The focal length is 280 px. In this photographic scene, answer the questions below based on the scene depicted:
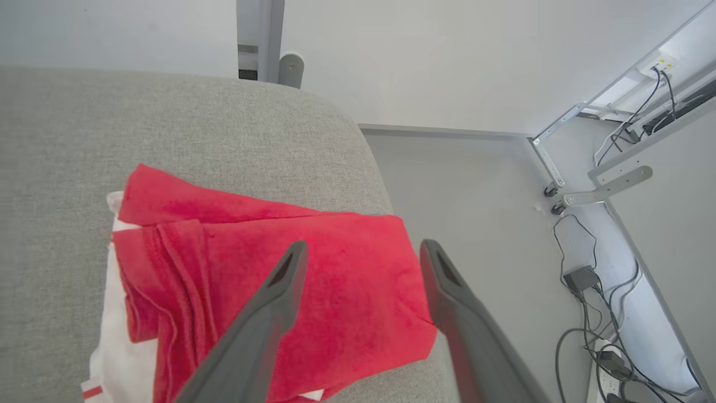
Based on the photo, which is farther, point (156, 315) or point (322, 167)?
point (322, 167)

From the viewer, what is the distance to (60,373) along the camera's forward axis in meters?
0.15

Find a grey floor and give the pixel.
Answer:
(475,184)

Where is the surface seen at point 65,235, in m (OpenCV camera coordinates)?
(-0.201, 0.023, 0.181)

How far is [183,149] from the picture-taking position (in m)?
0.25

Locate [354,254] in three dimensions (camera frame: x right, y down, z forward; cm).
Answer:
(-0.2, 4.3, 21.9)

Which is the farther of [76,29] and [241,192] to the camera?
[76,29]

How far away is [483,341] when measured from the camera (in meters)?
0.07

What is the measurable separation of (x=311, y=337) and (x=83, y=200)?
196mm

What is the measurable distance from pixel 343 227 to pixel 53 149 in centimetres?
24.0

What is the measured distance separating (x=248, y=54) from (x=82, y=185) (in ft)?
1.16

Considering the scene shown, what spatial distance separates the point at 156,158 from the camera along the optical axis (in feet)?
0.77

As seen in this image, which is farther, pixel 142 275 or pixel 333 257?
pixel 333 257

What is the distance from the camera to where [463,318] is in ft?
0.25

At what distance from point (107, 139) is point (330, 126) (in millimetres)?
216

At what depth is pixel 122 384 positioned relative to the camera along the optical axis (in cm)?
14.5

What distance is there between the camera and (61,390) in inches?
5.63

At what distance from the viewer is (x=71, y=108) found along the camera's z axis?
0.23 m
